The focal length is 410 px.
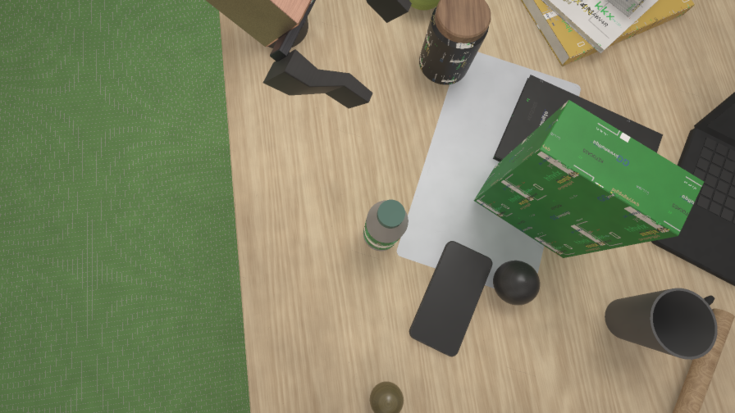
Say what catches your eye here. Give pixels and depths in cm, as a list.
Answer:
- phone [450,298]: 56.0 cm
- cup [671,322]: 52.9 cm
- ball [516,283]: 52.0 cm
- jar [454,39]: 53.3 cm

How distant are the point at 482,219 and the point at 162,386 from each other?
1290 millimetres

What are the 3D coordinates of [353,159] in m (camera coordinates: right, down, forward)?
(-0.021, -0.070, 0.606)

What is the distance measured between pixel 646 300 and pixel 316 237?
42.3 cm

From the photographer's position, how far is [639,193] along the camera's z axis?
1.283 ft

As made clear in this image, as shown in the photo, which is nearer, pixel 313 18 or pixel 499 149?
pixel 499 149

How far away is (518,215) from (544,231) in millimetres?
39

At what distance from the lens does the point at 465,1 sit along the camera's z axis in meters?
0.536

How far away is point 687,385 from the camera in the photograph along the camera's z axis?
54.3 centimetres

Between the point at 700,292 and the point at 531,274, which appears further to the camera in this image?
the point at 700,292

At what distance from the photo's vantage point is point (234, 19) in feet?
0.784

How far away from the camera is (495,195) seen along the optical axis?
542mm

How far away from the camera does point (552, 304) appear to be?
57.4 centimetres

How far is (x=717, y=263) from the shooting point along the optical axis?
587mm

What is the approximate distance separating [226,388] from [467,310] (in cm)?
112.4

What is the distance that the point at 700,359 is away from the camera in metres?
0.549

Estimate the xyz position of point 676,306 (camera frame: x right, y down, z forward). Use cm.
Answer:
(38.9, 12.7, 51.7)
